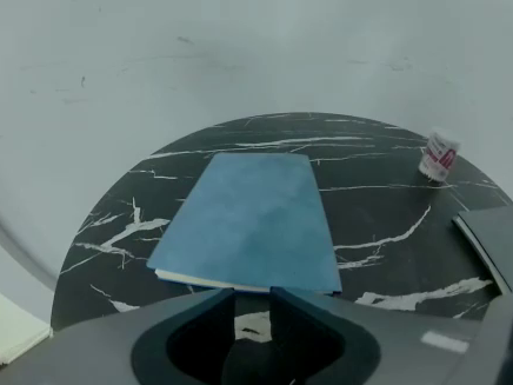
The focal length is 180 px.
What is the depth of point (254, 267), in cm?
13.9
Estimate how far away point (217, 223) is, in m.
0.182
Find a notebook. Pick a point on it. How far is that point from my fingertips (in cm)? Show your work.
Where the fingertips would meet: at (268, 285), depth ≈ 11.0 cm
Notebook: at (251, 225), depth ≈ 17.7 cm
Forward = object depth - fingertip depth = 17.7 - 11.0 = 6.7 cm
Right of the fingertips ≈ -1.3 cm
Down from the fingertips ≈ -3.1 cm
Straight-line distance = √(forward² + right² + down²) = √(6.7² + (-1.3)² + (-3.1)²) = 7.5 cm
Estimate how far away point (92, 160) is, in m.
0.298
